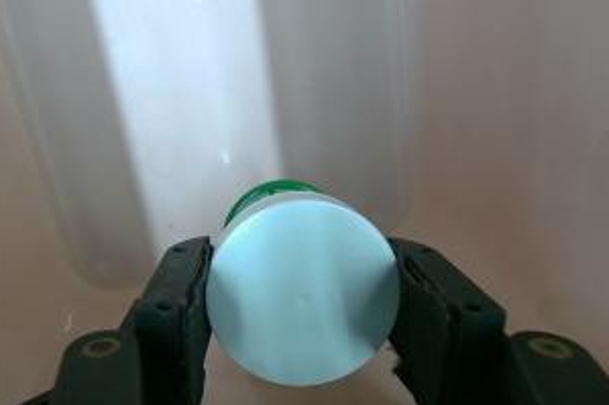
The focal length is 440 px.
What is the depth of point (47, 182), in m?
0.169
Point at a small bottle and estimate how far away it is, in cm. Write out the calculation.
Pixel: (302, 292)
Opposite edges: (271, 381), (335, 199)
Size in pixels = √((335 − 271)² + (381 − 199)²) = 193 px
Physical size ≈ 3.4 cm
Depth = focal length × physical size ÷ size in pixels = 440 × 3.4 ÷ 193 = 7.8 cm
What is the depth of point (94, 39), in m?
0.154
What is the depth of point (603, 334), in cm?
22.0
